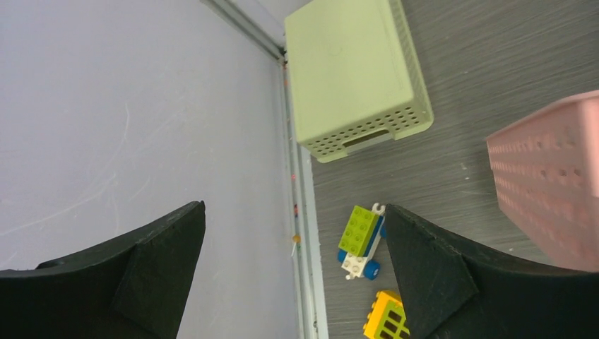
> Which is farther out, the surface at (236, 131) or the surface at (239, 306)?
the surface at (236, 131)
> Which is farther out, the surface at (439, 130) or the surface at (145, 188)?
the surface at (439, 130)
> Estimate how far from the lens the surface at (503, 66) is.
0.424 metres
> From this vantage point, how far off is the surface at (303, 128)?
0.492 metres
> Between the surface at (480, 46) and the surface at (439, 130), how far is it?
0.138 metres
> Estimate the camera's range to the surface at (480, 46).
0.448 metres
